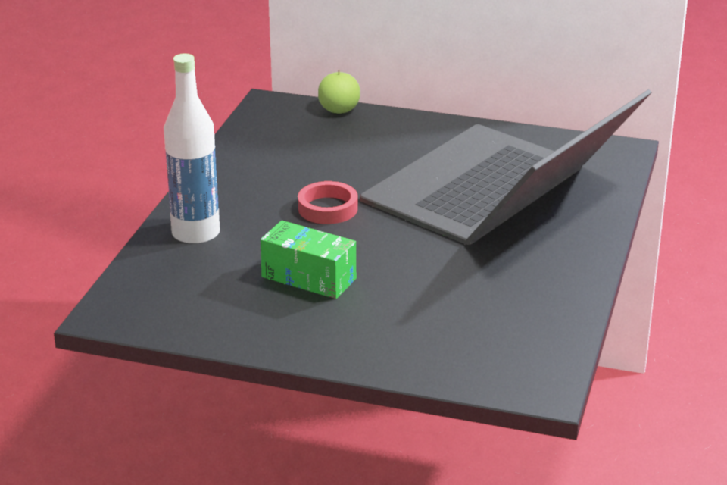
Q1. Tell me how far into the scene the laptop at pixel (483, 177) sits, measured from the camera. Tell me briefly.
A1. About 261 cm.

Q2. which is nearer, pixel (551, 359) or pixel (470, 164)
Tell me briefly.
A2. I'd say pixel (551, 359).

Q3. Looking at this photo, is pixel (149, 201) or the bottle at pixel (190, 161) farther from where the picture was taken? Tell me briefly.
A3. Pixel (149, 201), by depth.

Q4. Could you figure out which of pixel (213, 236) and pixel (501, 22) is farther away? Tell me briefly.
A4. Farther: pixel (501, 22)

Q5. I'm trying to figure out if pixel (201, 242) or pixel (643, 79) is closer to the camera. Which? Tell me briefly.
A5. Pixel (201, 242) is nearer.

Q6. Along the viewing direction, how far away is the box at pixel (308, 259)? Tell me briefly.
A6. That's 231 cm.

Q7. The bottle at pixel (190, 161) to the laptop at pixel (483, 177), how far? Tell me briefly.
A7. 52 cm

